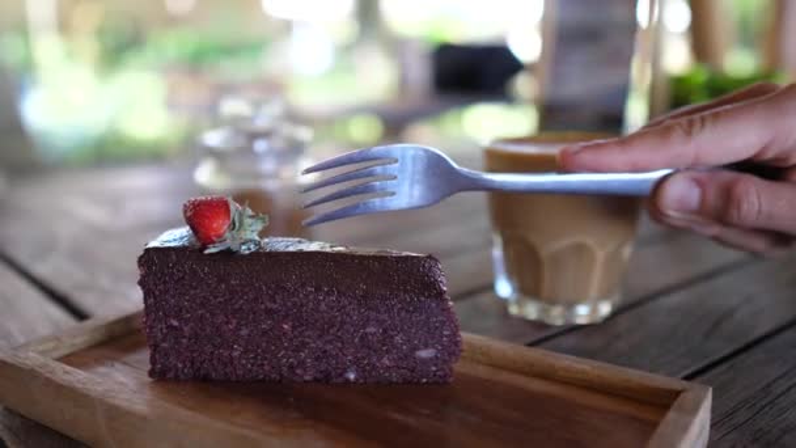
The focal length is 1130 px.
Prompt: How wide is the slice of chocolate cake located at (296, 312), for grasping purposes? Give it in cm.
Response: 5.3 centimetres

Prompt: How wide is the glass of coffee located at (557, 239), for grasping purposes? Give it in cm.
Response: 8.6 centimetres

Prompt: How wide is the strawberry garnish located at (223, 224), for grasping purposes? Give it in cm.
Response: 2.0 centimetres

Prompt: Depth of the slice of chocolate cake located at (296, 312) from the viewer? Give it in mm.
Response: 436 millimetres

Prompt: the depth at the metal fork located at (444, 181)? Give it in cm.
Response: 45.7 centimetres

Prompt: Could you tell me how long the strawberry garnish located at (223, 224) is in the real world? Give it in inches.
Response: 1.2 inches

